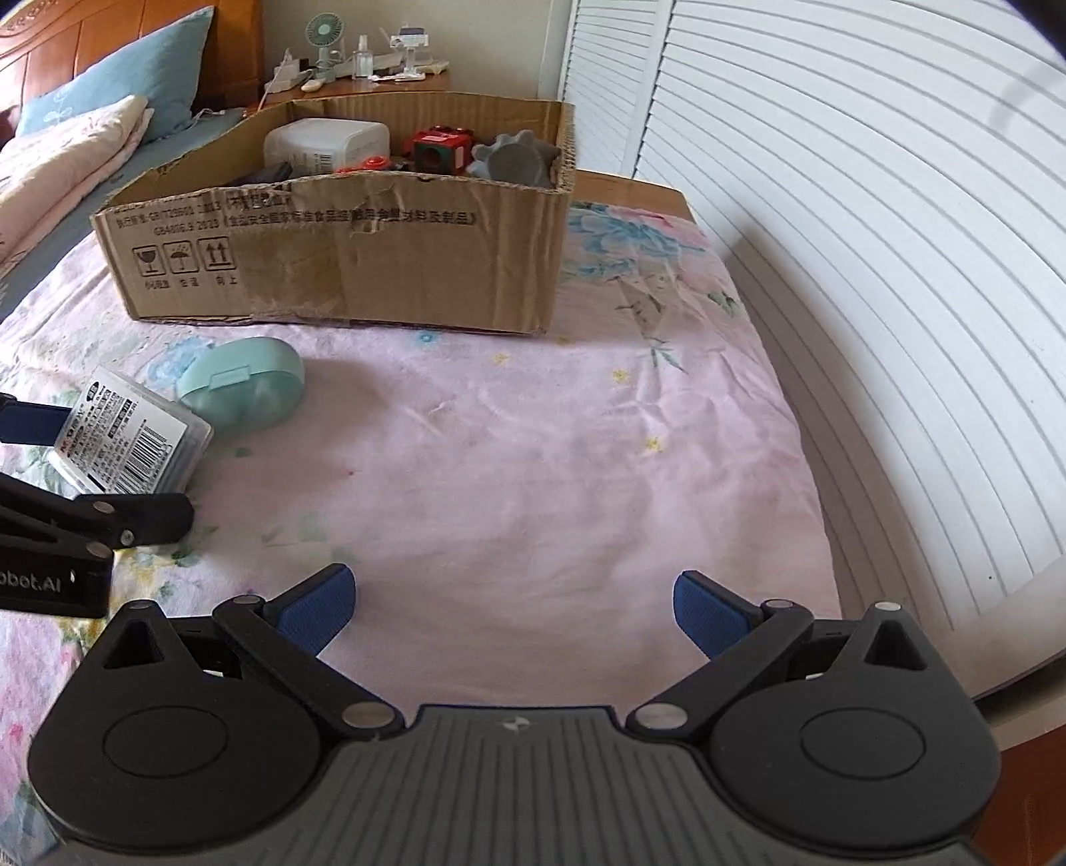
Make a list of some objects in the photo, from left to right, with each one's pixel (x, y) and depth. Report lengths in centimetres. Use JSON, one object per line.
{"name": "white plastic container", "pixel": [120, 436], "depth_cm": 15.6}
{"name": "brown cardboard box", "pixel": [176, 244], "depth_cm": 18.7}
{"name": "teal plastic case", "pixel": [246, 385], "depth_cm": 17.5}
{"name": "white plastic container", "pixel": [312, 146], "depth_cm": 29.0}
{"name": "clear bottle", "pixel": [364, 58], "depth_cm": 92.2}
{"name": "red small box", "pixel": [438, 152], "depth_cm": 32.3}
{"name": "pink blanket", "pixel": [516, 519], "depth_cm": 17.4}
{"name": "gray gear-shaped object", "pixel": [522, 158], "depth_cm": 24.3}

